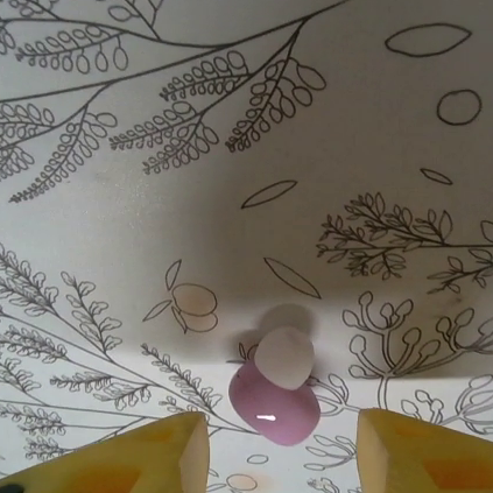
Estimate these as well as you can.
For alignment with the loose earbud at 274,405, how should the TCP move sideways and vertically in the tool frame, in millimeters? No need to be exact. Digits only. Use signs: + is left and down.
(+2, -2)
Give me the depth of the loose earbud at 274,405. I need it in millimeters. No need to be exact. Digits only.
97
